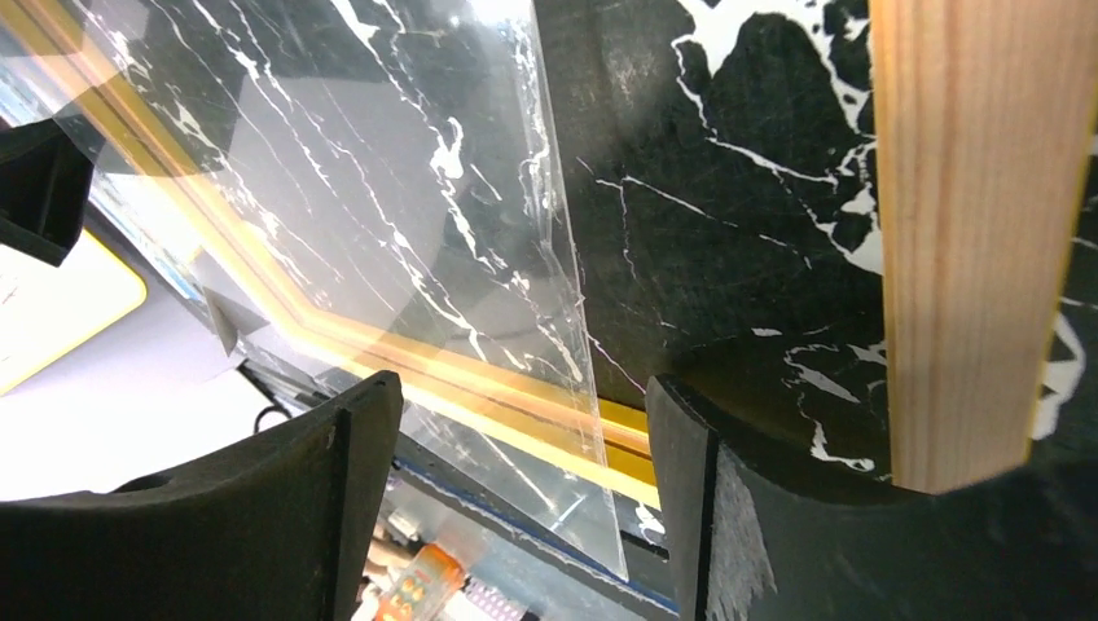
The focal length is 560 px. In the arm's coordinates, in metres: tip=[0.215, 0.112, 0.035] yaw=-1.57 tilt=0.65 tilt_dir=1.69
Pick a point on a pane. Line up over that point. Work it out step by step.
Pane: at (313, 135)
Where the gripper would land: (573, 321)
Gap right in the image ≈ -0.099 m
Gap up in the image ≈ 0.021 m
Image right, in the arm's axes = (cos(yaw), sin(yaw)) = (cos(-1.57), sin(-1.57)) = (0.001, -1.000)
Image up, in the arm's axes = (-sin(yaw), cos(yaw)) = (1.000, 0.001)
Move = gap right × image right + gap up × image up = -0.099 × (0.001, -1.000) + 0.021 × (1.000, 0.001) = (0.021, 0.099) m
New position = tip + move = (0.215, 0.112) + (0.021, 0.099) = (0.236, 0.211) m
Distance to move = √(0.021² + 0.099²) = 0.101 m
Lined up before moving (within 0.02 m)? 0.101 ≥ 0.02, so no
